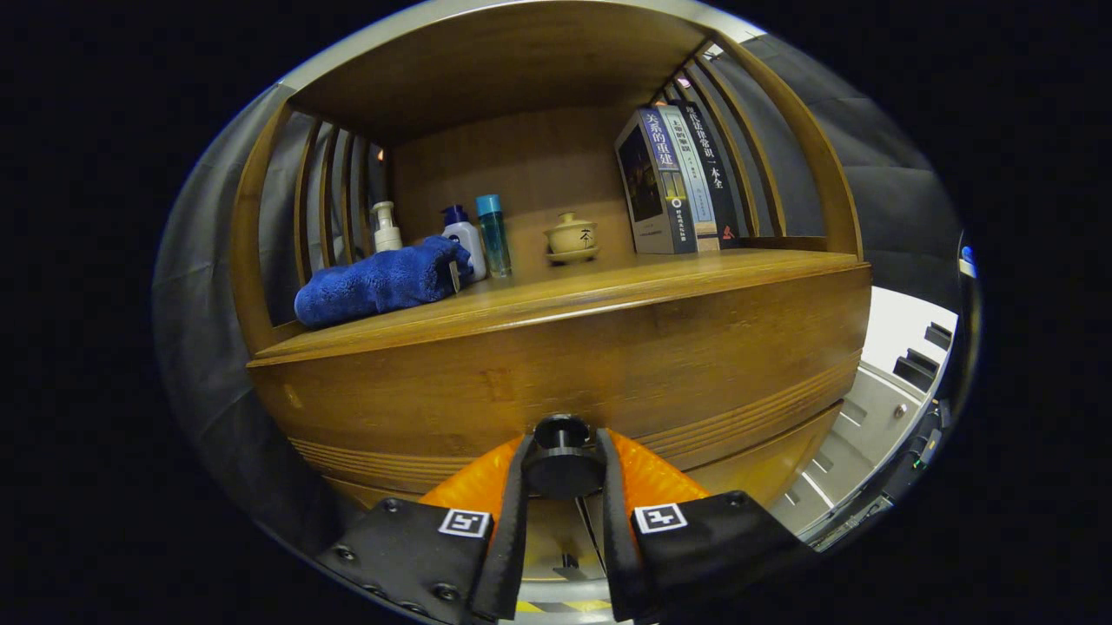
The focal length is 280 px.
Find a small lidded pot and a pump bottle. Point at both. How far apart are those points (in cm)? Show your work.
Small lidded pot: pixel (572, 235), depth ≈ 39.5 cm
Pump bottle: pixel (385, 227), depth ≈ 38.4 cm
Offset in the image plane ≈ 32.0 cm
Depth offset = 39.5 - 38.4 = 1.1 cm
Distance = sqrt(offset in the image plane^2 + depth offset^2) = sqrt(32.0^2 + 1.1^2) = 32.0 cm
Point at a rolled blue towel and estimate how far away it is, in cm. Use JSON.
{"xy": [383, 283], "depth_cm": 20.7}
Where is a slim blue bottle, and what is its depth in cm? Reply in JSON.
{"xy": [493, 233], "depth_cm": 40.3}
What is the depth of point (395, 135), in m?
0.37
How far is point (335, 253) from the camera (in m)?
0.29
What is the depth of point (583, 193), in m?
0.46
